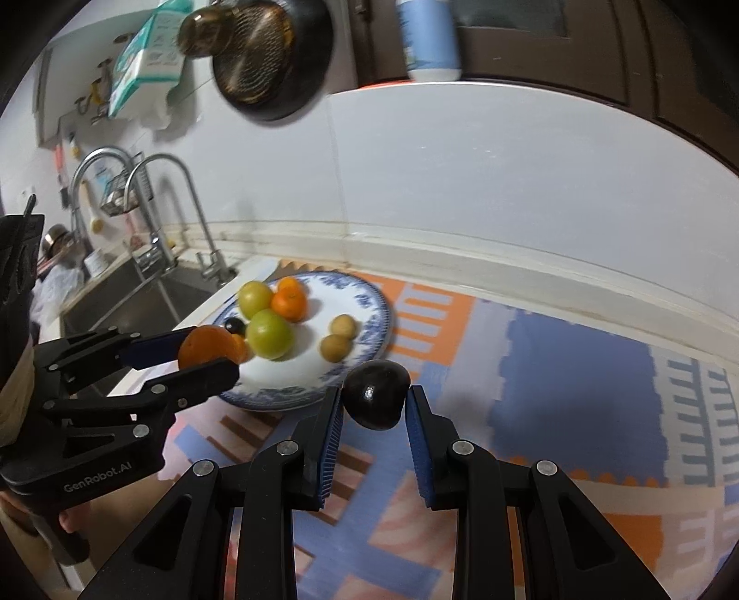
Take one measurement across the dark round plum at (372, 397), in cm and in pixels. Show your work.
Physical span ≈ 3.0 cm
Edges: (363, 427), (384, 360)
Span in pixels = √((384 − 363)² + (427 − 360)²) = 70 px
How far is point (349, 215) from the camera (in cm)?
37.4
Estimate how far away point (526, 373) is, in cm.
23.0
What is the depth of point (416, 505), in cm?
15.8
